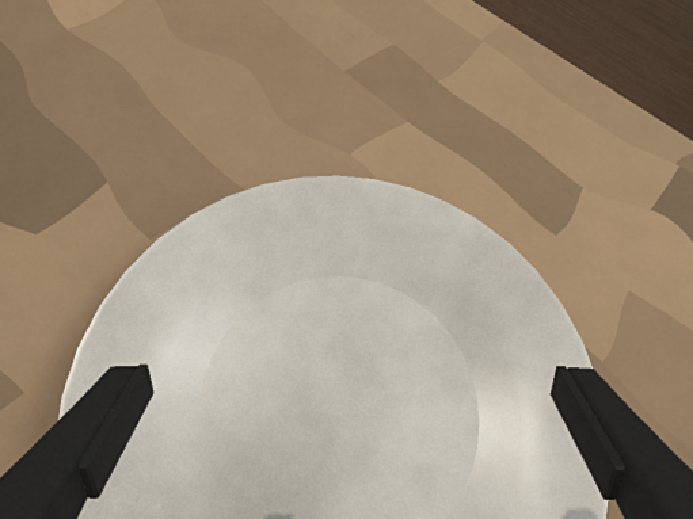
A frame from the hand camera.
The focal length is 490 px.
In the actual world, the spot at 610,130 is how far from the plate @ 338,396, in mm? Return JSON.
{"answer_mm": 228}
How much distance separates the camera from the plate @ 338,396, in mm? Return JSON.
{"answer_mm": 198}
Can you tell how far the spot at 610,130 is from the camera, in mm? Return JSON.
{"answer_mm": 291}
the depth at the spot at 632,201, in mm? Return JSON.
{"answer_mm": 266}
